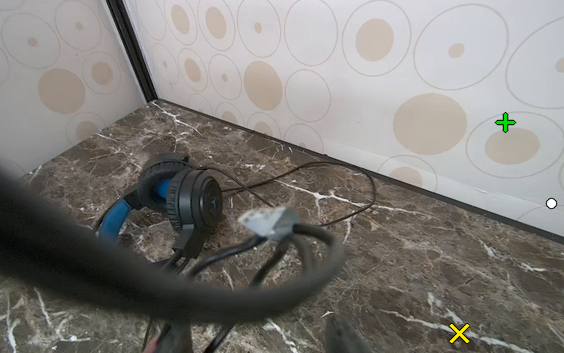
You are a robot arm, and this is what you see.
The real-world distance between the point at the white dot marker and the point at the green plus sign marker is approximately 14.2 cm.
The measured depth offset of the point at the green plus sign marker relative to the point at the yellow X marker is 7.5 cm.
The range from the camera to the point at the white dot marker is 42.1 cm.
